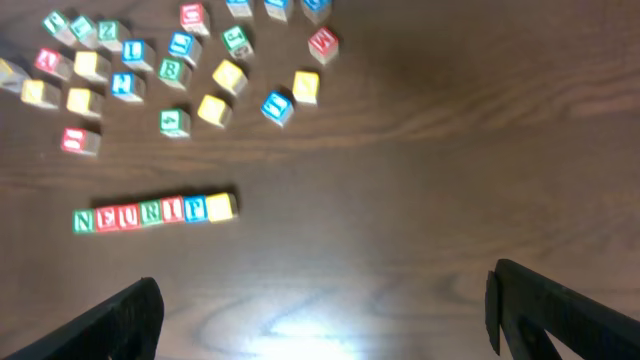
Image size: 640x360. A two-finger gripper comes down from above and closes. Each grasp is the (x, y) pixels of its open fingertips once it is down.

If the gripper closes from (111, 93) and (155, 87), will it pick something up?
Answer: Yes

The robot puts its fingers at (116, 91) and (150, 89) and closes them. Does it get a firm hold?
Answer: Yes

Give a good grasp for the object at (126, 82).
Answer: [[118, 103], [146, 74]]

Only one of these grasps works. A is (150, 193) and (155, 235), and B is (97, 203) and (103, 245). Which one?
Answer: A

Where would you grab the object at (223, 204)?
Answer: [[159, 194], [160, 231]]

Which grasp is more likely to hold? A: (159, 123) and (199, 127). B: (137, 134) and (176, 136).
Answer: A

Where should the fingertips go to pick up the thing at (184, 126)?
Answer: [[164, 142], [193, 108]]

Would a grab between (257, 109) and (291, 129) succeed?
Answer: Yes

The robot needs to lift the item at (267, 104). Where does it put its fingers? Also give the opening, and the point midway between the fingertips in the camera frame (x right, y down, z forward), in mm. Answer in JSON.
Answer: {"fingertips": [[257, 114], [303, 114]], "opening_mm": 64, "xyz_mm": [-51, -88, 445]}

